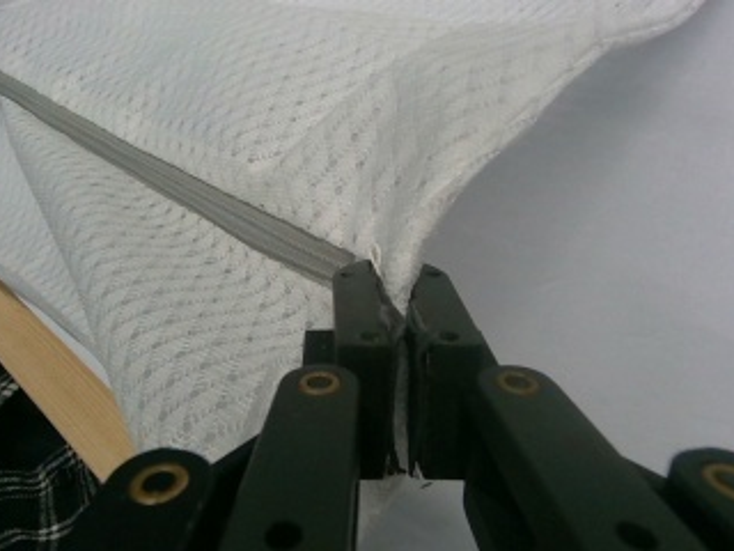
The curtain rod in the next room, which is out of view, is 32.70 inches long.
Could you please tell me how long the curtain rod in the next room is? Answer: The curtain rod in the next room is 32.70 inches long.
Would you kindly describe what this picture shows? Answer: A black gripper is pinching a white mesh fabric item with a grey zipper over a pale surface, with a strip of light wood and some dark patterned cloth at the lower left.
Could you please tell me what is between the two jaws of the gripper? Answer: The edge of a white mesh fabric item is between the gripper's jaws.
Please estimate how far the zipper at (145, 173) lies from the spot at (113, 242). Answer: 33 mm.
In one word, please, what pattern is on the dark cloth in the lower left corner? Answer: Plaid
